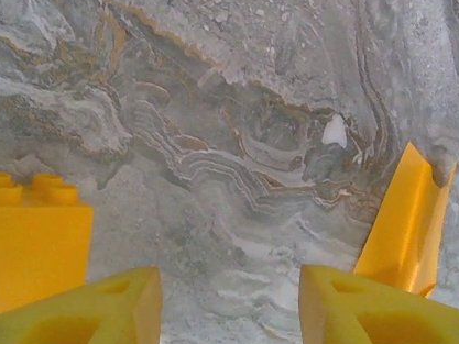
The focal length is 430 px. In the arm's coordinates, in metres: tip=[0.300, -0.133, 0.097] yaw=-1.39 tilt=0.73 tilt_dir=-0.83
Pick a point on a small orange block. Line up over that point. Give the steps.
Small orange block: pixel (22, 242)
Where the gripper would land: (90, 207)
Offset right in the image: about -0.029 m
Offset up in the image: about 0.001 m
Image right, in the arm's axes = (cos(yaw), sin(yaw)) = (cos(-1.39), sin(-1.39)) = (0.180, -0.984)
Image up, in the arm's axes = (-sin(yaw), cos(yaw)) = (0.984, 0.180)
Move = offset right * image right + offset up * image up = -0.029 * (0.180, -0.984) + 0.001 * (0.984, 0.180) = (-0.004, 0.029) m
Target = tip + move = (0.300, -0.133) + (-0.004, 0.029) = (0.296, -0.104) m
Length of the move = sqrt((-0.004)^2 + 0.029^2) = 0.029 m
Lined up already (within 0.02 m)? 0.029 >= 0.02, so no
